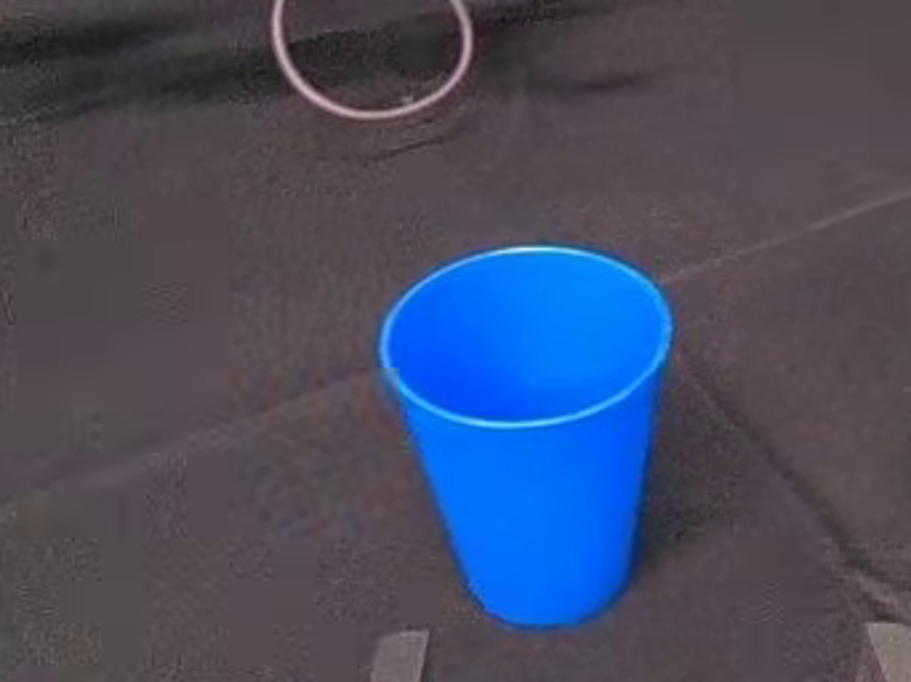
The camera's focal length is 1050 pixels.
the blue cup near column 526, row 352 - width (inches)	2.2
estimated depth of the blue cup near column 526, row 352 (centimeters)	27.3
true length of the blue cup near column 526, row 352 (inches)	3.6
